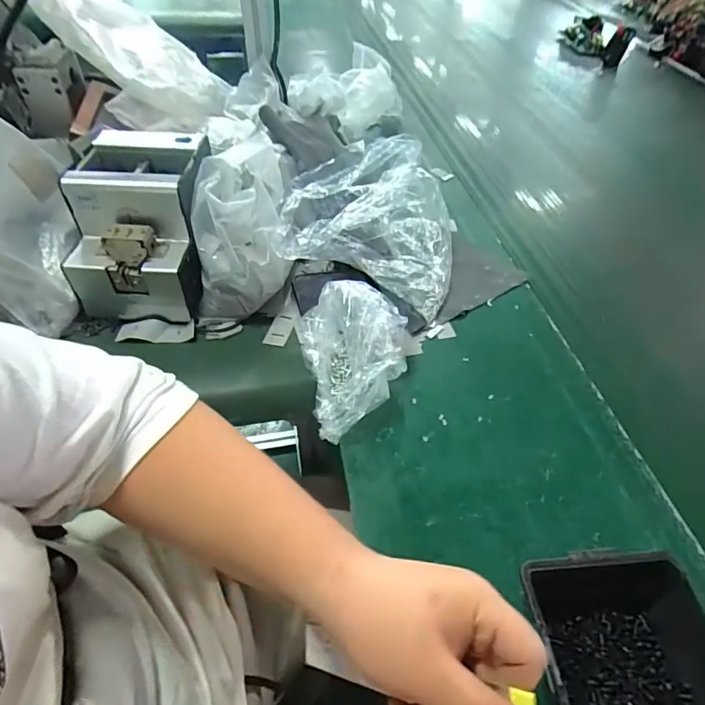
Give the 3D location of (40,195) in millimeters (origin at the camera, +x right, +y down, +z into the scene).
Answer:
(-337, -169, 522)

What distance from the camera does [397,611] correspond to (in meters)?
0.261

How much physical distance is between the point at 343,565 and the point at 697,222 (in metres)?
1.217

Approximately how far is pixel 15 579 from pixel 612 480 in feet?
1.544

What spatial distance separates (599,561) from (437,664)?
16.7 centimetres

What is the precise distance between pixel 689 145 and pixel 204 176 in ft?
3.660

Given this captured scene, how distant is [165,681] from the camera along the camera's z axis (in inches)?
14.24

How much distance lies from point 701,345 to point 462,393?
2.915ft

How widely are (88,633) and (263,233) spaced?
0.405 metres

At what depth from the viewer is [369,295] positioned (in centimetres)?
50.9

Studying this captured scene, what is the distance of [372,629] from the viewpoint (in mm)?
260

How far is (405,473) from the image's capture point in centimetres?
45.4

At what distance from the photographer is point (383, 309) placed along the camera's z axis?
506mm

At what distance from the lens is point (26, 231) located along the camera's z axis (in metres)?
0.532

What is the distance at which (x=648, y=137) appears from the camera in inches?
45.91

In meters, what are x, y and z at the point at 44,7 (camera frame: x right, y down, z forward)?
(-0.394, -0.441, 0.618)

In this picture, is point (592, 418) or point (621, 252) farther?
point (621, 252)

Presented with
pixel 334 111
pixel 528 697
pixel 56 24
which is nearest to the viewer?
pixel 528 697

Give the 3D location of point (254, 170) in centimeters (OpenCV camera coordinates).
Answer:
(-11.1, -20.6, 54.5)

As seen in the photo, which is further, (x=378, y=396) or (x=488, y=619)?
(x=378, y=396)

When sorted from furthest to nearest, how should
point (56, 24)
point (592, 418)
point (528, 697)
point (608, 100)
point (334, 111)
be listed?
point (608, 100) > point (334, 111) > point (56, 24) > point (592, 418) > point (528, 697)

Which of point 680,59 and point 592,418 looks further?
point 680,59

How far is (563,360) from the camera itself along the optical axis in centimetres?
56.4
